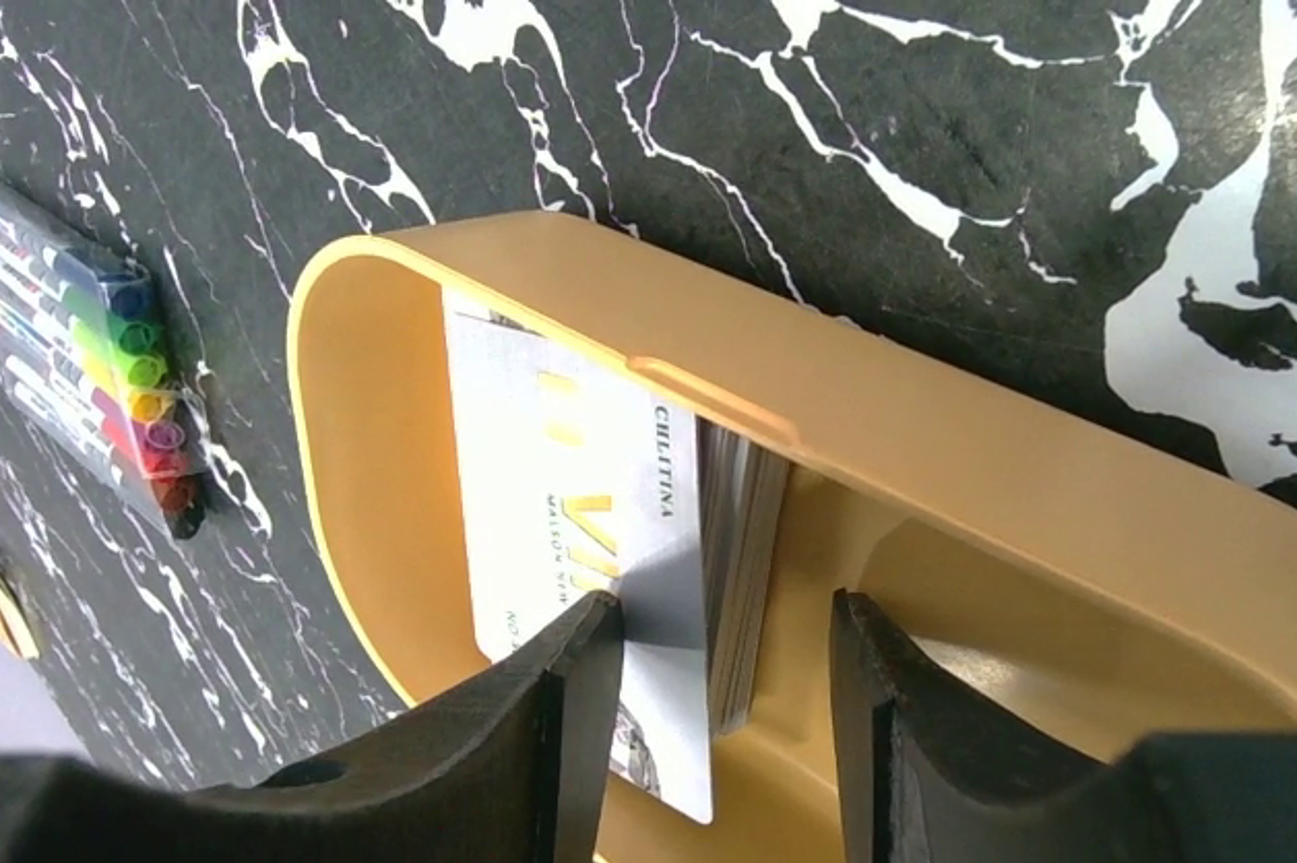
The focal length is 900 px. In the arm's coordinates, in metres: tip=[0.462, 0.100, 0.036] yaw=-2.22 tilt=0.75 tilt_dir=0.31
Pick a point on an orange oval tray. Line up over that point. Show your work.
Orange oval tray: pixel (1050, 444)
Going straight down, the gripper lands at: (722, 610)
Error right in the picture ≈ 0.049 m
Error up in the picture ≈ 0.042 m
Picture right, in the arm's axes = (cos(yaw), sin(yaw)) = (cos(-2.22), sin(-2.22)) = (-0.605, -0.797)
Picture up, in the arm's axes = (-sin(yaw), cos(yaw)) = (0.797, -0.605)
Move = error right × picture right + error up × picture up = 0.049 × (-0.605, -0.797) + 0.042 × (0.797, -0.605) = (0.004, -0.064) m
Goal = tip + move = (0.462, 0.100) + (0.004, -0.064) = (0.466, 0.036) m
Distance to move = √(0.004² + (-0.064)²) = 0.064 m
Lined up before moving (within 0.02 m)? 0.064 ≥ 0.02, so no
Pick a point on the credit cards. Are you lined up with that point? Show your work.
Credit cards: pixel (575, 496)
Going straight down, the gripper lands at: (722, 610)
Error right in the picture ≈ -0.020 m
Error up in the picture ≈ 0.020 m
Picture right, in the arm's axes = (cos(yaw), sin(yaw)) = (cos(-2.22), sin(-2.22)) = (-0.605, -0.797)
Picture up, in the arm's axes = (-sin(yaw), cos(yaw)) = (0.797, -0.605)
Move = error right × picture right + error up × picture up = -0.020 × (-0.605, -0.797) + 0.020 × (0.797, -0.605) = (0.028, 0.004) m
Goal = tip + move = (0.462, 0.100) + (0.028, 0.004) = (0.490, 0.104) m
Distance to move = √(0.028² + 0.004²) = 0.028 m
Lined up (within 0.02 m)? 0.028 ≥ 0.02, so no
